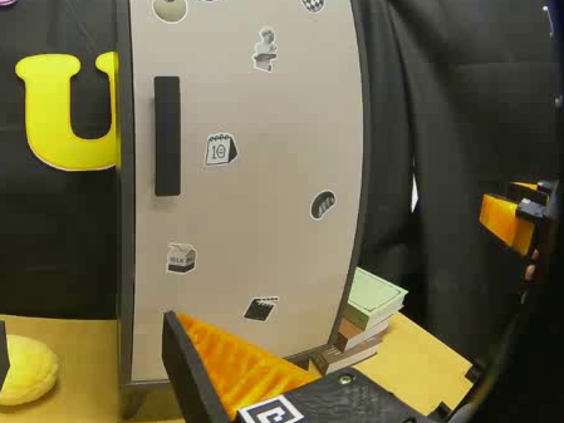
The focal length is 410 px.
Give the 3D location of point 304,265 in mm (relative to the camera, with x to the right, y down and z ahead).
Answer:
(36, 85, 565)

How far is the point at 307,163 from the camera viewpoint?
52.3 centimetres

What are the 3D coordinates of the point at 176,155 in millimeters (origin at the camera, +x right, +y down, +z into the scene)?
(-116, -71, 423)

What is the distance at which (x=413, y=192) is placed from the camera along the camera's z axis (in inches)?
51.70

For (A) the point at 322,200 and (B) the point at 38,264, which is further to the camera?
(B) the point at 38,264

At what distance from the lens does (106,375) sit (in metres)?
0.700

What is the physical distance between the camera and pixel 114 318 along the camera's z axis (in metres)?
0.944

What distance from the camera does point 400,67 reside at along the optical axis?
4.259 feet

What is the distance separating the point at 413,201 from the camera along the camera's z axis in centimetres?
131.2

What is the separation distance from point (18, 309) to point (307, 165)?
0.846 m

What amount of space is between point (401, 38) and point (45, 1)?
117.4 cm

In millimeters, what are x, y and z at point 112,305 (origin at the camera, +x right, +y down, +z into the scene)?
(-399, 284, 931)

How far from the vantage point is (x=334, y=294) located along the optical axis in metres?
0.604

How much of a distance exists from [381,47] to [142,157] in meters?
1.147

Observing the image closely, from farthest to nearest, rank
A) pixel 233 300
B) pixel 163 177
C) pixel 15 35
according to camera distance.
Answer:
1. pixel 15 35
2. pixel 233 300
3. pixel 163 177

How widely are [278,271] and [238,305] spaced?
0.237ft

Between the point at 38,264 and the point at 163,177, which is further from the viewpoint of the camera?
the point at 38,264

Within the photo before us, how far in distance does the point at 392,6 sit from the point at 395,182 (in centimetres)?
69.2

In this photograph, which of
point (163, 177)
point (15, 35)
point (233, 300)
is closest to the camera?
point (163, 177)

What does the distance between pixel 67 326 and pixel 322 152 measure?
0.768m

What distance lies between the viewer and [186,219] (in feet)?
1.503

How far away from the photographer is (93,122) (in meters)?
0.800
